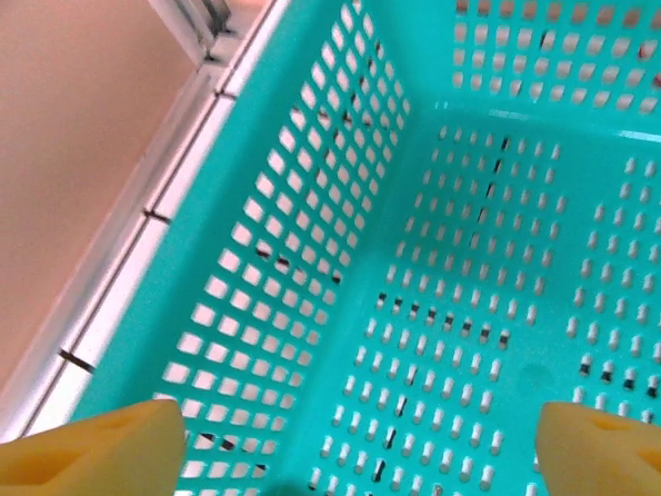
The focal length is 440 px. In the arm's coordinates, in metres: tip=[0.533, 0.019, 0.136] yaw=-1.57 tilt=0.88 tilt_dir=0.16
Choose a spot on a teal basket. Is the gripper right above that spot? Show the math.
Teal basket: at (438, 232)
Going straight down, the gripper lands at: (407, 436)
Error right in the image: about 0.022 m
Error up in the image: about 0.102 m
Image right, in the arm's axes = (cos(yaw), sin(yaw)) = (cos(-1.57), sin(-1.57)) = (0.001, -1.000)
Image up, in the arm's axes = (-sin(yaw), cos(yaw)) = (1.000, 0.001)
Move = error right * image right + error up * image up = 0.022 * (0.001, -1.000) + 0.102 * (1.000, 0.001) = (0.102, -0.022) m
New position = tip + move = (0.533, 0.019) + (0.102, -0.022) = (0.635, -0.003) m
Length of the move = sqrt(0.102^2 + (-0.022)^2) = 0.104 m
Lined up (within 0.02 m)? 0.104 >= 0.02, so no
